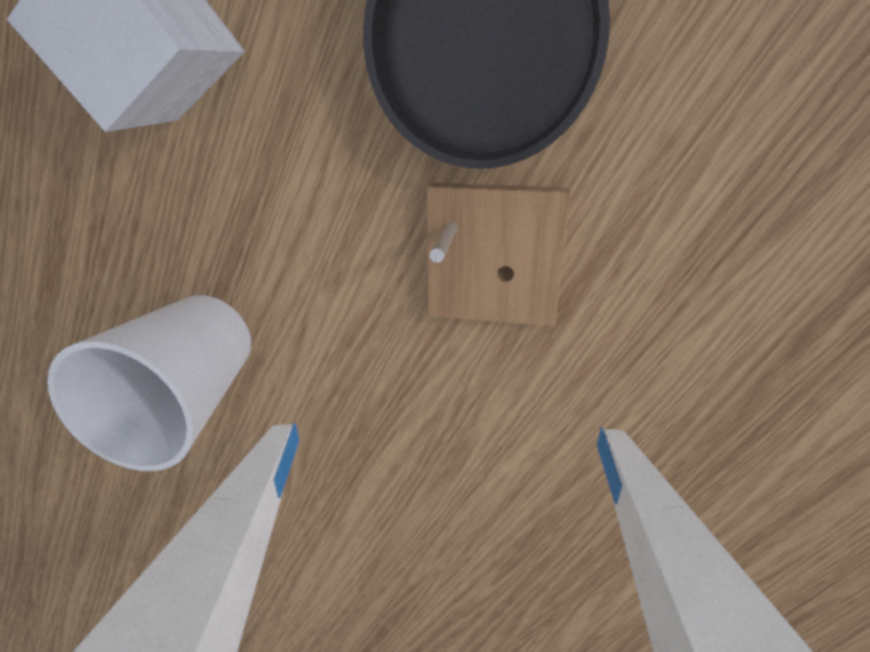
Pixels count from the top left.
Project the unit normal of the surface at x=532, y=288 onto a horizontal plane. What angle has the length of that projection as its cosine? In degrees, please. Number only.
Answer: 90
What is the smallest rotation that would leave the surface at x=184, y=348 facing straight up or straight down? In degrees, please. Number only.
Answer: 82
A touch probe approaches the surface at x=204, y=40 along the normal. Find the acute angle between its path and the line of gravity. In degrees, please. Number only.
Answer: 90
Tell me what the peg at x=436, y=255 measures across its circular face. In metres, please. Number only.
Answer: 0.006
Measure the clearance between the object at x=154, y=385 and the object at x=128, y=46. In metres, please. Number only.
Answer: 0.087
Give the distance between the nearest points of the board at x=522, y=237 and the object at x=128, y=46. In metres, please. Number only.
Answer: 0.103
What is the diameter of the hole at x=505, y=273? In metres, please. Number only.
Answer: 0.008
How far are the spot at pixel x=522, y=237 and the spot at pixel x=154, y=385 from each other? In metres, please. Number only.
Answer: 0.218
